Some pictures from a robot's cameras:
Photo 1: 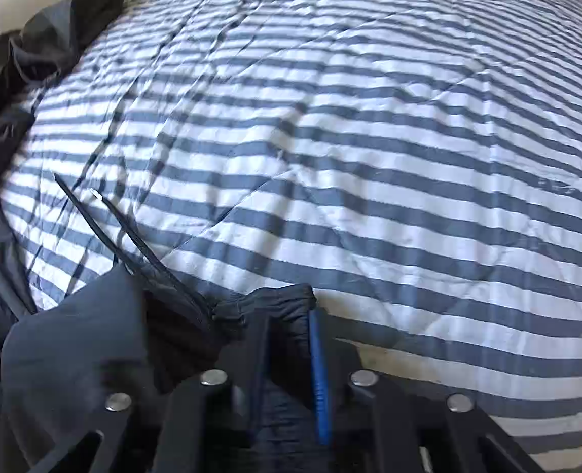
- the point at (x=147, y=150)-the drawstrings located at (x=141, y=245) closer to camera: drawstrings located at (x=141, y=245)
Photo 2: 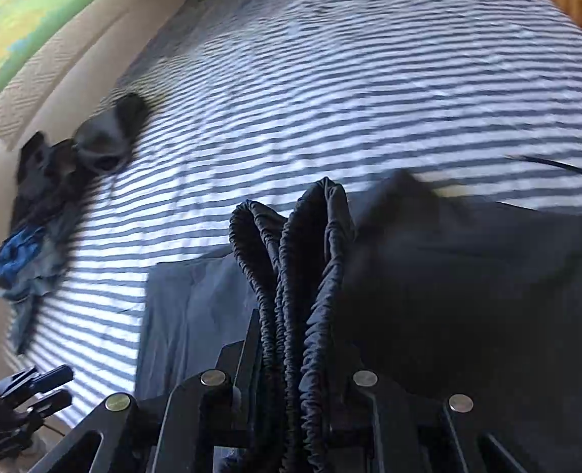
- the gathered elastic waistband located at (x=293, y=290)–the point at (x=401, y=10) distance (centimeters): 47.0
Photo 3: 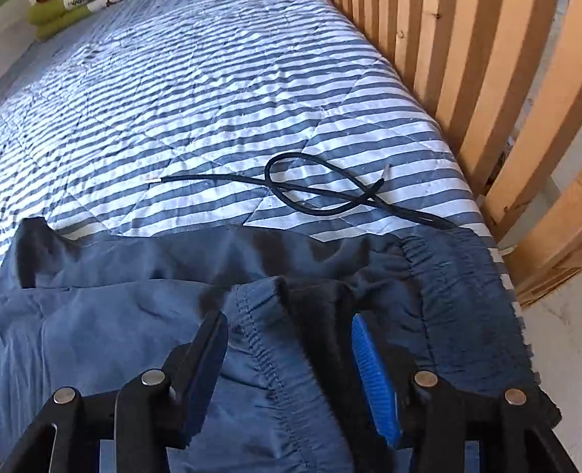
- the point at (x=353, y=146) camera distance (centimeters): 21.6
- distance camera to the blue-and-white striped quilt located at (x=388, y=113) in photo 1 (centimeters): 16.6
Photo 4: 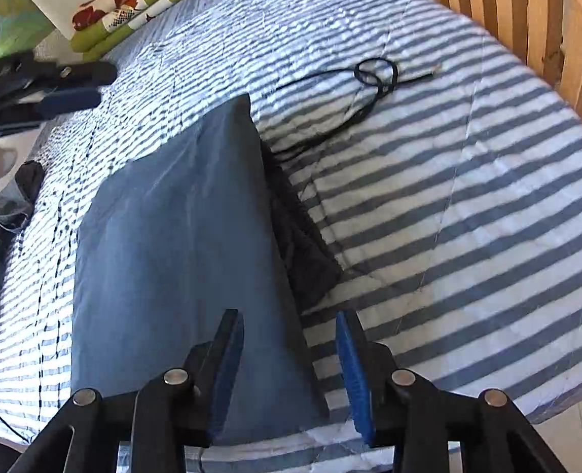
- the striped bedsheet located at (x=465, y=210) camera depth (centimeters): 16.1
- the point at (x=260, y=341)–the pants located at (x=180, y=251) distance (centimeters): 8.6
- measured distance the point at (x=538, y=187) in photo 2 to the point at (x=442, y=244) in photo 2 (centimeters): 10.2
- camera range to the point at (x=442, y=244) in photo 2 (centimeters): 18.7
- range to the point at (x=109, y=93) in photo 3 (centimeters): 33.1
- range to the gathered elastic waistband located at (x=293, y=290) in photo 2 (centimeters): 10.1
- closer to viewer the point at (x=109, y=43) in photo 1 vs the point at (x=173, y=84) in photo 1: point at (x=173, y=84) in photo 1
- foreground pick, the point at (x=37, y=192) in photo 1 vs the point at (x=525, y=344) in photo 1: point at (x=525, y=344) in photo 1
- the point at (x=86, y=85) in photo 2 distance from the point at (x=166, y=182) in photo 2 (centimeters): 76.7
